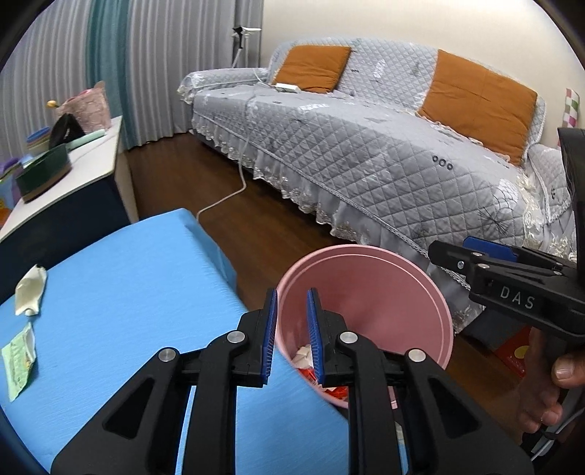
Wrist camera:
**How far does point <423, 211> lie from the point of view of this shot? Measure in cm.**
44 centimetres

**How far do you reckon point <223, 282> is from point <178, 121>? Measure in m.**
2.15 metres

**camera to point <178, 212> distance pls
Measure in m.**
0.35 metres

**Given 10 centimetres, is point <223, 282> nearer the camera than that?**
no

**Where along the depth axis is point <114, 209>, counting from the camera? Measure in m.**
0.28 metres

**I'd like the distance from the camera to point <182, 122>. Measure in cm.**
177 centimetres

